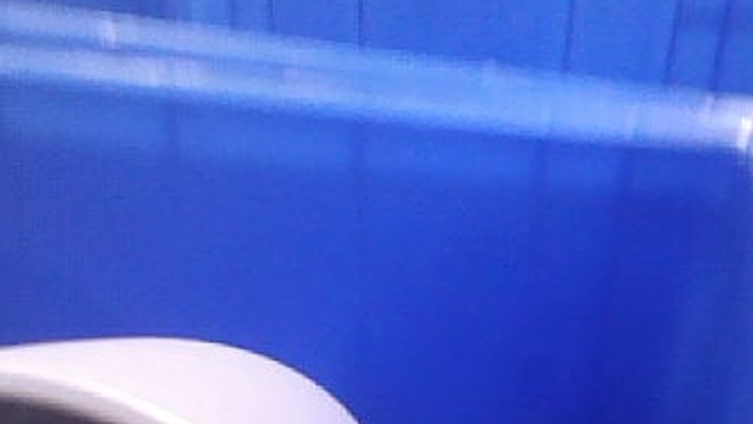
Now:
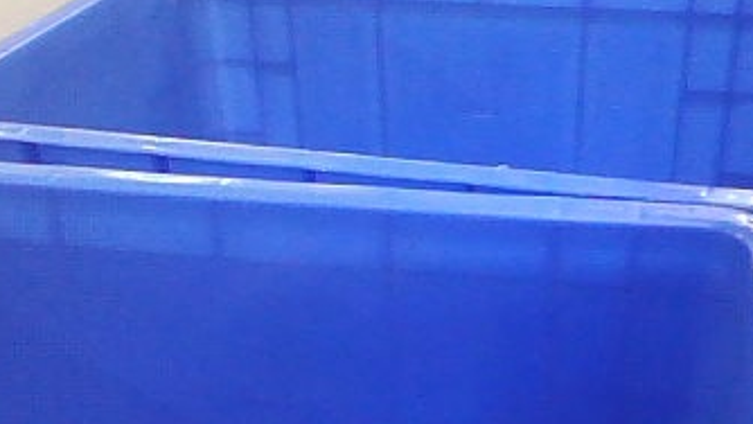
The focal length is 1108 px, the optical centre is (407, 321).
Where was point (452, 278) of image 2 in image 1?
[427, 190]
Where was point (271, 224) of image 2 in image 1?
[233, 121]
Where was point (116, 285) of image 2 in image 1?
[61, 182]
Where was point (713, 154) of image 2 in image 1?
[705, 80]
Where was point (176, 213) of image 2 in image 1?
[129, 104]
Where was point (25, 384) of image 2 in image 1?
out of view
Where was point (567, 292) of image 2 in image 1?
[551, 210]
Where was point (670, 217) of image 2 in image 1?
[668, 132]
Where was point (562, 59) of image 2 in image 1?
out of view
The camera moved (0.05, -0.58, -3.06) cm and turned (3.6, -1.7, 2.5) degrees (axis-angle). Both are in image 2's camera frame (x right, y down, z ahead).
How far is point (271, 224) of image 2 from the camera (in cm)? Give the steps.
Same point in image 1: (233, 121)
Lens distortion: small
Corrected for the turn = (233, 121) rotated by (-3.6, 1.7, -2.5) degrees = (261, 200)
Shift in y = 200 − 224 = -24 px
Pixels from centre = 200 − 321 = -121 px
Depth = (focal length × move down − pixels from centre × move ahead) ÷ shift = (1108 × (-0.58) − (-121) × (-3.06)) ÷ (-24) = (-642.64 − 370.26) ÷ (-24) = -1012.9 ÷ (-24) = 42.2 cm
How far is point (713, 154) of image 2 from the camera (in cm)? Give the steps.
Same point in image 1: (705, 80)
Lens distortion: small
Corrected for the turn = (705, 80) rotated by (-3.6, 1.7, -2.5) degrees = (727, 137)
Shift in y = 137 − 154 = -17 px
Pixels from centre = 137 − 321 = -184 px
Depth = (focal length × move down − pixels from centre × move ahead) ÷ shift = (1108 × (-0.58) − (-184) × (-3.06)) ÷ (-17) = (-642.64 − 563.04) ÷ (-17) = -1205.68 ÷ (-17) = 70.9 cm
